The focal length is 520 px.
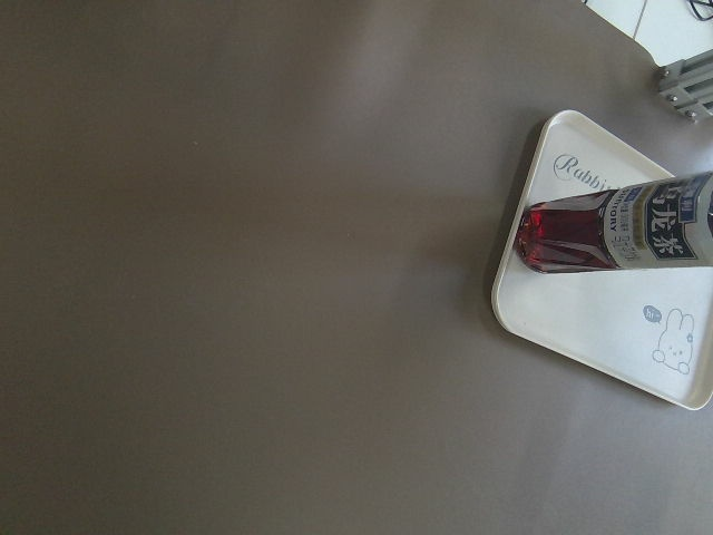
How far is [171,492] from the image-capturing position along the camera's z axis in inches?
14.06

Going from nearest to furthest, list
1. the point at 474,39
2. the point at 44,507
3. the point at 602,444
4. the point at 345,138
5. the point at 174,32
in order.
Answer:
the point at 44,507 < the point at 174,32 < the point at 345,138 < the point at 474,39 < the point at 602,444

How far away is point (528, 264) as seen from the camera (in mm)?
473

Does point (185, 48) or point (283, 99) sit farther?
point (283, 99)

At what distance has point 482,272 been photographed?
1.516 feet

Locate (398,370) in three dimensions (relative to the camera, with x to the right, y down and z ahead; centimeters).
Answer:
(3.4, 8.2, 42.7)

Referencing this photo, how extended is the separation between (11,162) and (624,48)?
0.565 meters

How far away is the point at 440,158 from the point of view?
44.9 cm

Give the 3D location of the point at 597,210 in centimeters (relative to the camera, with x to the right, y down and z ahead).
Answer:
(18.3, -4.6, 39.4)

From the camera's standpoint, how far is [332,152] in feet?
1.348

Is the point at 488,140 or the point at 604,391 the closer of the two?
the point at 488,140

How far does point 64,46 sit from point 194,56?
8.3 cm

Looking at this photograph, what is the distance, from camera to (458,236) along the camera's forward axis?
0.454 metres

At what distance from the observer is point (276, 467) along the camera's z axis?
386 mm

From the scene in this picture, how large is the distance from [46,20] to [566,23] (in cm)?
45.2

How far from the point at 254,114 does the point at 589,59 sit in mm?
351

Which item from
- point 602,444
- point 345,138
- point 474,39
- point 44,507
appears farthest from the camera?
point 602,444

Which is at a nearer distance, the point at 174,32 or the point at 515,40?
the point at 174,32

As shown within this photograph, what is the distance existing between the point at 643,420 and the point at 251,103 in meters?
0.488

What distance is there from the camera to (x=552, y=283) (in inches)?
19.33

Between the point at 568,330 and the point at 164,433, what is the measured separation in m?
0.367

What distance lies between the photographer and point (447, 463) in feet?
1.448

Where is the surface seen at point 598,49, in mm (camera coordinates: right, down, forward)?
(245, -224, 525)
